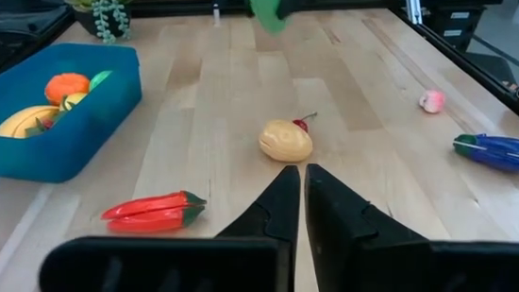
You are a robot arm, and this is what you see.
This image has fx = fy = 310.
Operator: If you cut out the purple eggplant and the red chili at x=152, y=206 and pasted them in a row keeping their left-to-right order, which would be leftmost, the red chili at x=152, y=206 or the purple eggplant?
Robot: the red chili
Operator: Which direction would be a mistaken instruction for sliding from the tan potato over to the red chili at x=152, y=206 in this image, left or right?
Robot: right
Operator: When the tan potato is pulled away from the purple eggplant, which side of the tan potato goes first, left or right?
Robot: left
